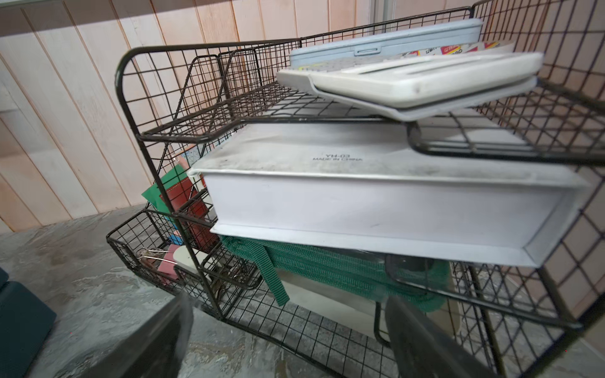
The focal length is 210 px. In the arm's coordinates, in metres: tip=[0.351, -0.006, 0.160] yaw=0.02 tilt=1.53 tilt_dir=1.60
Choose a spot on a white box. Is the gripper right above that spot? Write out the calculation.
White box: pixel (376, 203)
Going straight down, the gripper lands: below the picture
Offset right in the picture: about 0.049 m
Offset up in the picture: about 0.034 m
Picture right, in the arm's axes = (cos(yaw), sin(yaw)) = (cos(0.02), sin(0.02)) = (1.000, 0.020)
Picture up, in the arm's axes = (-sin(yaw), cos(yaw)) = (-0.020, 1.000)
Move = offset right * picture right + offset up * picture up = 0.049 * (1.000, 0.020) + 0.034 * (-0.020, 1.000) = (0.048, 0.035) m
Goal = tip + move = (0.351, -0.006) + (0.048, 0.035) = (0.399, 0.029) m
Length of the move = sqrt(0.048^2 + 0.035^2) = 0.059 m
Lined up (within 0.02 m)? 0.059 >= 0.02, so no
